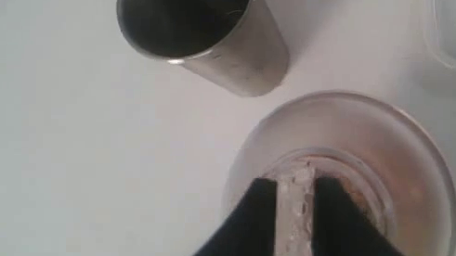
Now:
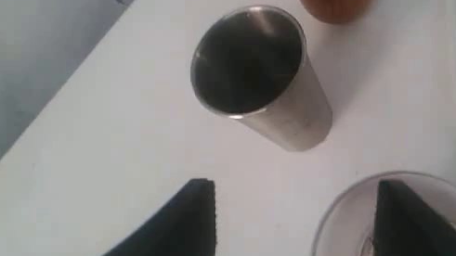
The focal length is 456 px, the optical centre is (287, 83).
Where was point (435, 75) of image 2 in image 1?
[402, 11]
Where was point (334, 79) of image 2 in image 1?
[291, 15]
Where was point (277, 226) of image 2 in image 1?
[228, 180]
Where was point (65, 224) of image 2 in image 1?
out of view
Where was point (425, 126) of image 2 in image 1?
[391, 68]
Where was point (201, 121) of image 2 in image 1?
[139, 64]
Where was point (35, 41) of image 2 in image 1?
out of view
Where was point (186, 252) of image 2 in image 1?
on the gripper
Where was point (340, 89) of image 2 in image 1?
[297, 27]
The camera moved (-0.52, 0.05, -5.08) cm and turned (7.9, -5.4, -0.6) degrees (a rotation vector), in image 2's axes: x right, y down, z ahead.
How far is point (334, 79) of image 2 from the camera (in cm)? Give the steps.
In image 1: (291, 15)
Lens distortion: small
Corrected for the turn = (291, 15) rotated by (-7.9, 5.4, 0.6) degrees = (334, 78)
Disparity in y = 78 - 79 = -1 px, too small to triangulate
Estimated depth ~ 44.7 cm
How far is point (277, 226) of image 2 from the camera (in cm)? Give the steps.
In image 1: (228, 180)
Lens distortion: small
Corrected for the turn = (228, 180) rotated by (-7.9, 5.4, 0.6) degrees = (269, 247)
Disparity in y = 247 - 226 = 21 px
Pixels from centre = 247 - 83 = 164 px
Depth = (focal length * move down - pixels from centre * move ahead) / disparity = (456 * 0.05 - 164 * (-5.08)) / 21 = (22.8 - (-833.12)) / 21 = 855.92 / 21 = 40.8 cm
